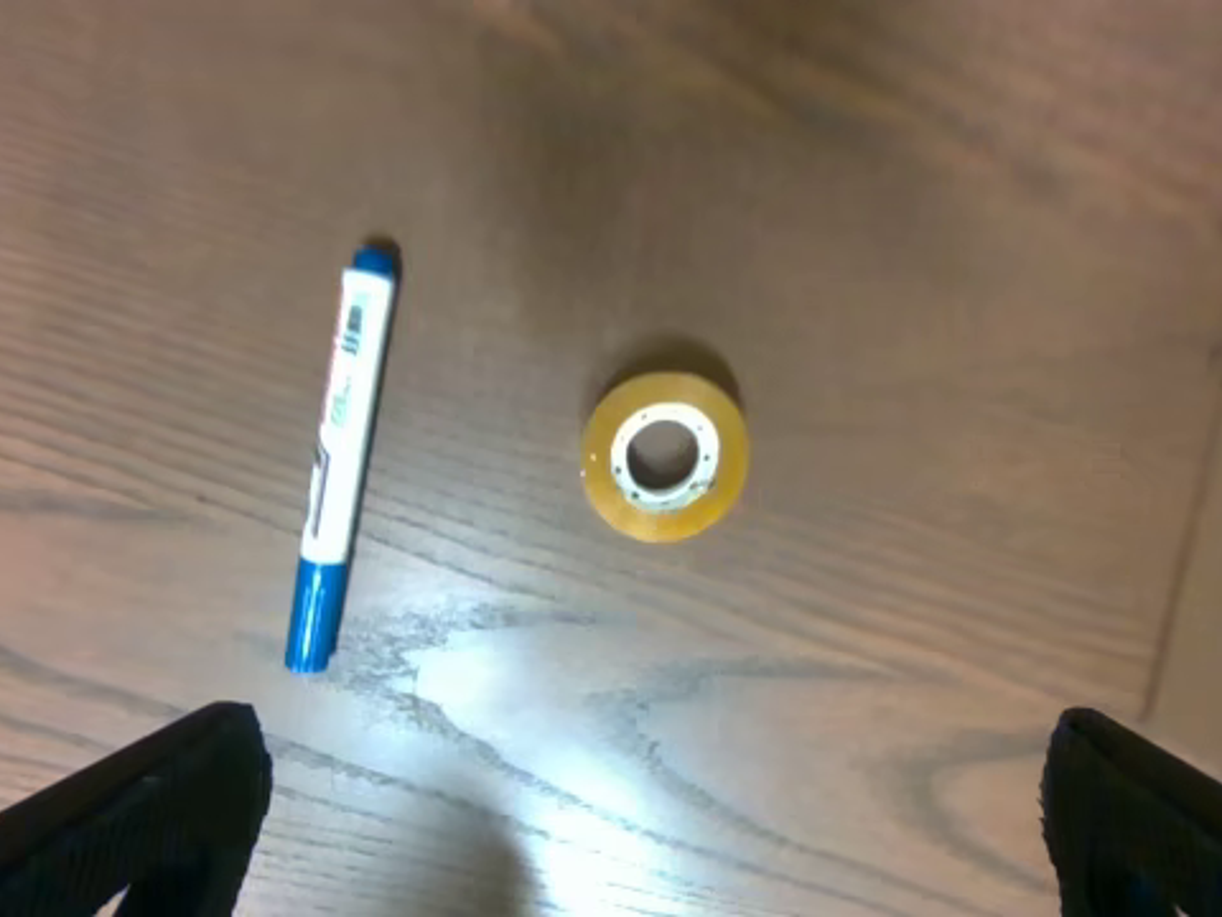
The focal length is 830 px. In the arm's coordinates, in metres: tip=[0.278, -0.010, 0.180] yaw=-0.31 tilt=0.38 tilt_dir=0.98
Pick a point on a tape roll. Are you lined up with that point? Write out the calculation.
Tape roll: at (663, 459)
Spot straight below the gripper: (577, 507)
Error right in the image ≈ 0.029 m
Error up in the image ≈ 0.017 m
Image right, in the arm's axes = (cos(yaw), sin(yaw)) = (cos(-0.31), sin(-0.31)) = (0.952, -0.305)
Image up, in the arm's axes = (-sin(yaw), cos(yaw)) = (0.305, 0.952)
Move = error right × image right + error up × image up = 0.029 × (0.952, -0.305) + 0.017 × (0.305, 0.952) = (0.033, 0.007) m
Goal = tip + move = (0.278, -0.010) + (0.033, 0.007) = (0.311, -0.003) m
Distance to move = √(0.033² + 0.007²) = 0.034 m
Lined up (within 0.02 m)? 0.034 ≥ 0.02, so no
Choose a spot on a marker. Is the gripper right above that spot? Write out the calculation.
Marker: at (337, 459)
Spot straight below the gripper: (577, 507)
Error right in the image ≈ -0.076 m
Error up in the image ≈ 0.018 m
Image right, in the arm's axes = (cos(yaw), sin(yaw)) = (cos(-0.31), sin(-0.31)) = (0.952, -0.305)
Image up, in the arm's axes = (-sin(yaw), cos(yaw)) = (0.305, 0.952)
Move = error right × image right + error up × image up = -0.076 × (0.952, -0.305) + 0.018 × (0.305, 0.952) = (-0.067, 0.040) m
Goal = tip + move = (0.278, -0.010) + (-0.067, 0.040) = (0.211, 0.030) m
Distance to move = √((-0.067)² + 0.040²) = 0.078 m
Lined up (within 0.02 m)? 0.078 ≥ 0.02, so no
